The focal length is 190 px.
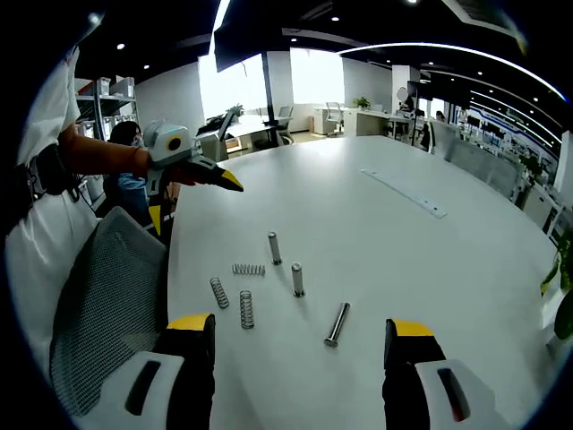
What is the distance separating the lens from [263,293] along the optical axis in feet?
0.82

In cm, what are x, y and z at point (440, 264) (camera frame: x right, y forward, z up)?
(25.2, 25.4, -6.2)

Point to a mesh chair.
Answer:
(99,296)

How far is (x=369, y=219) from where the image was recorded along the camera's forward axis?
364 millimetres

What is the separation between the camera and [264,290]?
0.834ft

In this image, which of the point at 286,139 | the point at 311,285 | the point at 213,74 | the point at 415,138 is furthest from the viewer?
the point at 415,138

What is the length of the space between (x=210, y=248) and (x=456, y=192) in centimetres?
71.8

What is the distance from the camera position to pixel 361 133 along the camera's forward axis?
3.40 meters

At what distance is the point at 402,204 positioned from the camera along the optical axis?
402 millimetres

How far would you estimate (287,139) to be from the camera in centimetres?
237.7

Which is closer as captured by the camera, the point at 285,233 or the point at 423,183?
the point at 285,233

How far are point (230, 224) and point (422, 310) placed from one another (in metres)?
0.38

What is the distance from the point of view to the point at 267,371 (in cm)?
16.6

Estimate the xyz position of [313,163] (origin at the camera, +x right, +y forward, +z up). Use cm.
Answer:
(6.7, 62.3, 22.4)

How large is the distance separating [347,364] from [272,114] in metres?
1.12

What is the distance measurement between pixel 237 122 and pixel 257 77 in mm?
1852

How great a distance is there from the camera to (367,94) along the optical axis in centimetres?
415.7

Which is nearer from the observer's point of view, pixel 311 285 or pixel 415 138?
pixel 311 285
